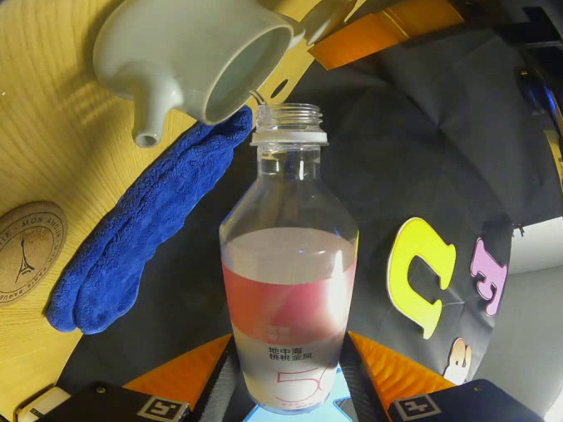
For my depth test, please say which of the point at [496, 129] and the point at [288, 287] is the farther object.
The point at [496, 129] is farther.
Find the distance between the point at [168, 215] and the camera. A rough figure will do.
About 306 millimeters.
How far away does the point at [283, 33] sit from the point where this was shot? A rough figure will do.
It's roughly 105 millimeters from the lens.
